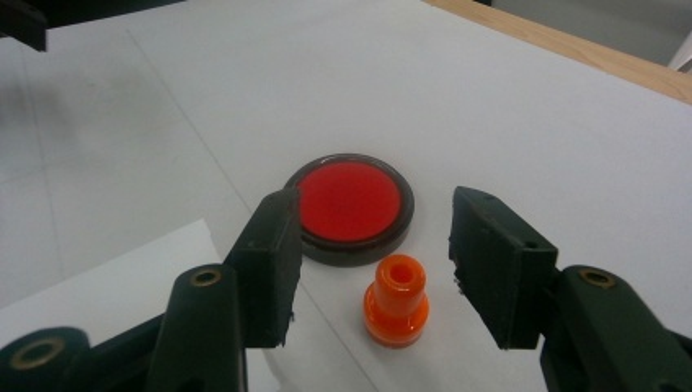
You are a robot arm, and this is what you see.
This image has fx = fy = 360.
Judging from the image, how far is the small orange stamp at (395, 301) from pixel (263, 66)? (Unit: centimeters)
25.3
If you measured straight from pixel (175, 90) to pixel (511, 373) with a ruler, what would you get? (Unit: centimeters)
29.3
the depth at pixel (263, 66)? (Unit: centimeters)
30.9
What distance separates the small orange stamp at (395, 301) from the camera? (Unit: centimeters)
12.8
If you measured straight from pixel (451, 123) to pixel (430, 126) with a ruler, what would you get? (Unit: centimeters)
1.6
How far is it from pixel (56, 262) over to pixel (549, 33)? (Unit: centimeters)
47.6
Depth to pixel (175, 90), please. (Unit: centimeters)
28.5
